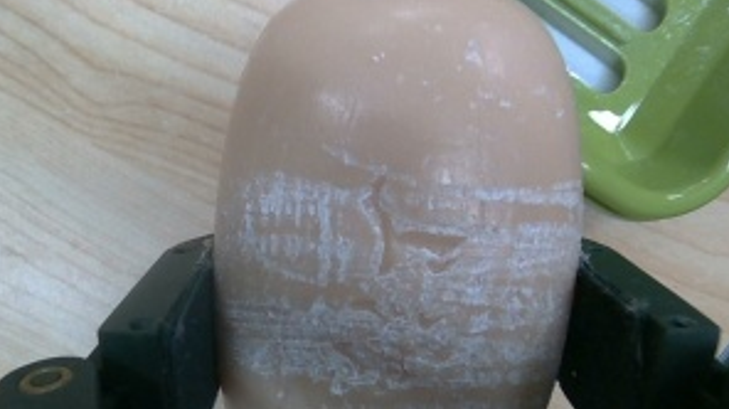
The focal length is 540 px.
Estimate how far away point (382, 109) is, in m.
0.07
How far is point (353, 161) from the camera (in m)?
0.07
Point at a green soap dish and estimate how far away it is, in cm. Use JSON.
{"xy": [695, 97], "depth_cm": 13.7}
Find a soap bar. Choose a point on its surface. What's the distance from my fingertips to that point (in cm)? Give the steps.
Where the fingertips would meet: pixel (396, 287), depth ~ 11.2 cm
Soap bar: pixel (400, 245), depth ~ 7.0 cm
Ahead = object depth - fingertip depth = 7.0 - 11.2 = -4.2 cm
Right of the fingertips ~ -0.3 cm
Down from the fingertips ~ -0.8 cm
Distance = sqrt(ahead**2 + right**2 + down**2) = sqrt((-4.2)**2 + (-0.3)**2 + (-0.8)**2) = 4.3 cm
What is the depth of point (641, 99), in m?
0.14
